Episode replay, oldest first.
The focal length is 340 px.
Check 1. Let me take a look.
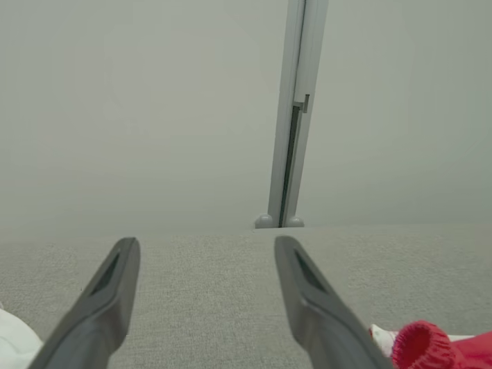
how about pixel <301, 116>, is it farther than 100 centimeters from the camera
No.

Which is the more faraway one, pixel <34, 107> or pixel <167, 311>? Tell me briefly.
Between pixel <34, 107> and pixel <167, 311>, the one lying at greater depth is pixel <34, 107>.

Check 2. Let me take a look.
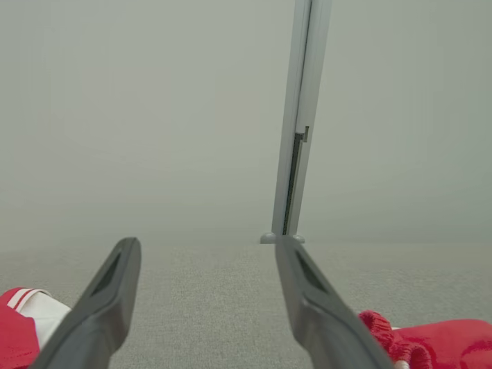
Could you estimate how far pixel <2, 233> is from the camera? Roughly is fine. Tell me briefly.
Pixel <2, 233> appears at a camera distance of 77 centimeters.

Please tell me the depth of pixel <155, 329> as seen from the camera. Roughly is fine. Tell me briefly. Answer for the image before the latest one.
Pixel <155, 329> is at a depth of 26 centimeters.

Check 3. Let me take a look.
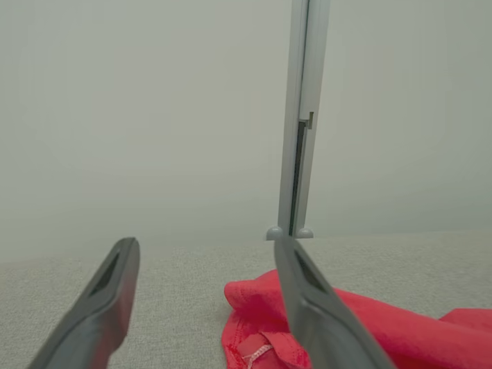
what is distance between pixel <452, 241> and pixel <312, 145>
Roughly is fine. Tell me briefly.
The actual distance between pixel <452, 241> and pixel <312, 145> is close to 34 centimeters.

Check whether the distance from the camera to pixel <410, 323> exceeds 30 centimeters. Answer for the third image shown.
No.

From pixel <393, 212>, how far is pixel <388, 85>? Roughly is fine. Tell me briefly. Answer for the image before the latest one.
From pixel <393, 212> to pixel <388, 85> it is 30 centimeters.

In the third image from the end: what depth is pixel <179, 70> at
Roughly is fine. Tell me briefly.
The distance from the camera to pixel <179, 70> is 65 centimeters.

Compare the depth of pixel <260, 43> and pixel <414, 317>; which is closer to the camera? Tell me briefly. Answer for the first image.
Of the two, pixel <260, 43> and pixel <414, 317>, the one nearest the camera is pixel <414, 317>.

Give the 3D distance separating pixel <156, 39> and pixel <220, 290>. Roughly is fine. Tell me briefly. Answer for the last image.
A straight line from pixel <156, 39> to pixel <220, 290> would be 51 centimeters long.

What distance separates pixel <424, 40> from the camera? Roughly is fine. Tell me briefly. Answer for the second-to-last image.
From where the picture was taken, pixel <424, 40> is about 75 centimeters away.

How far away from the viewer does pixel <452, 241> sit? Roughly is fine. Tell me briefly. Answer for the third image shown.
The camera sees pixel <452, 241> at a depth of 49 centimeters.

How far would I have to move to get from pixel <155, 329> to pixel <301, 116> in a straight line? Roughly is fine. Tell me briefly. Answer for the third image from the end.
The real-world distance between pixel <155, 329> and pixel <301, 116> is approximately 55 centimeters.

